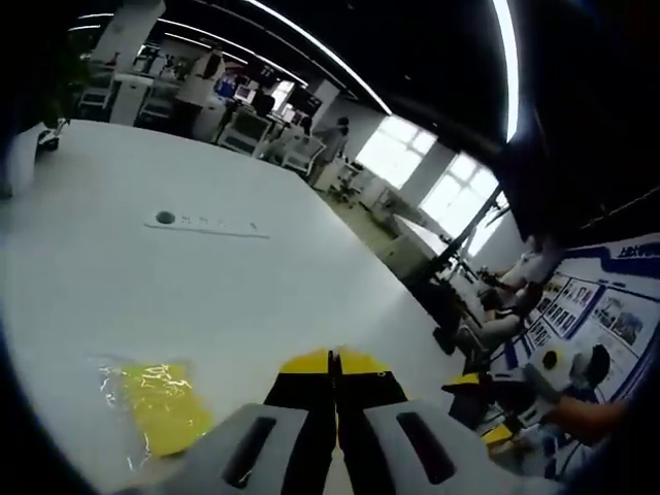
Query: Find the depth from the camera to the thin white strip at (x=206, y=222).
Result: 39.6 cm
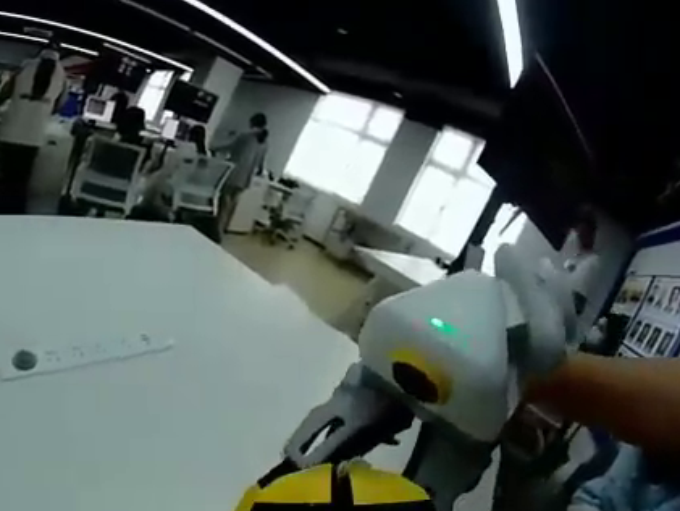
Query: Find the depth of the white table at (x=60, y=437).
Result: 23.7 cm
